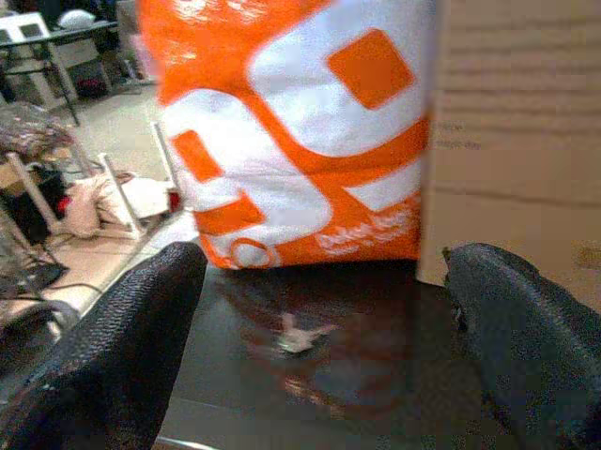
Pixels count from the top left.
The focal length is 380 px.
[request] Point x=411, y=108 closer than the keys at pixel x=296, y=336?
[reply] yes
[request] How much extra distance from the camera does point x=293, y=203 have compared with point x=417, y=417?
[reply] Looks like 8.2cm.
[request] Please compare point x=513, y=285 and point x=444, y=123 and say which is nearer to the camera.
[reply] Point x=513, y=285, it seems.
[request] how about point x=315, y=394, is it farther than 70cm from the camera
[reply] no
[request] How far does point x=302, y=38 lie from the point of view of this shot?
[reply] 29.3cm or so.
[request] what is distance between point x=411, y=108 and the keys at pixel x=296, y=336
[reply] It comes to 23.9cm.
